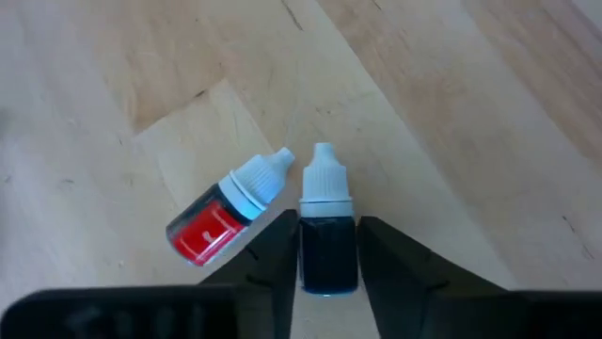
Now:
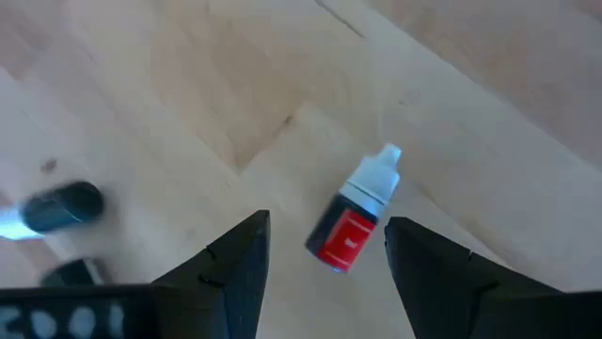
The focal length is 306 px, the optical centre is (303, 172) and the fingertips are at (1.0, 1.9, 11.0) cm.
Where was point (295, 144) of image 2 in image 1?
[201, 121]
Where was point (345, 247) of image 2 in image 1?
[201, 240]
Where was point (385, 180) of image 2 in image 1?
[266, 184]
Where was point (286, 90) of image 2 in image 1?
[210, 62]
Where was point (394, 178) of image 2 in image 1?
[279, 184]
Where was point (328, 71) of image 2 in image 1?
[258, 55]
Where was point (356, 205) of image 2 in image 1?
[228, 201]
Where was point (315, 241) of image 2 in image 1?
[175, 226]
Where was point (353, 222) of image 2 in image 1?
[217, 217]
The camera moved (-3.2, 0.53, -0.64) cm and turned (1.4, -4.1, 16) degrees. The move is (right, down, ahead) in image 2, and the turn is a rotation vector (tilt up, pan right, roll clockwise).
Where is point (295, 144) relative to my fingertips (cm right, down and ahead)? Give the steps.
In image 1: (201, 121)
Lens distortion: small
With the camera's turn undone = (201, 121) rotated by (-1.4, 4.1, -16) degrees = (216, 156)
Shift in x = 216 - 295 = -79 px
Pixels from centre = 216 - 303 = -87 px
Depth = (focal length * move right - pixels from centre * move ahead) / shift = (306 * (-3.2) - (-87) * (-0.64)) / (-79) = (-979.2 - 55.68) / (-79) = -1034.88 / (-79) = 13.1 cm
Right of the camera = (x - centre x) * depth / focal length = (295 - 303) * 13.1 / 306 = -0.3 cm
Down from the camera = (y - centre y) * depth / focal length = (144 - 172) * 13.1 / 306 = -1.2 cm
Offset = (right, down, depth) - fingertips = (-0.3, -1.2, 13.1) - (1.0, 1.9, 11.0) = (-1.3, -3.1, 2.1) cm
Between the fingers? no
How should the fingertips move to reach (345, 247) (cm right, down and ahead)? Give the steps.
In image 1: (201, 240)
Lens distortion: small
With the camera's turn undone = (201, 240) rotated by (-1.4, 4.1, -16) degrees = (247, 269)
Shift in x = 247 - 345 = -98 px
Pixels from centre = 247 - 303 = -56 px
Depth = (focal length * move right - pixels from centre * move ahead) / shift = (306 * (-3.2) - (-56) * (-0.64)) / (-98) = (-979.2 - 35.84) / (-98) = -1015.04 / (-98) = 10.4 cm
Right of the camera = (x - centre x) * depth / focal length = (345 - 303) * 10.4 / 306 = 1.4 cm
Down from the camera = (y - centre y) * depth / focal length = (247 - 172) * 10.4 / 306 = 2.5 cm
Offset = (right, down, depth) - fingertips = (1.4, 2.5, 10.4) - (1.0, 1.9, 11.0) = (0.4, 0.6, -0.6) cm
Between the fingers? yes
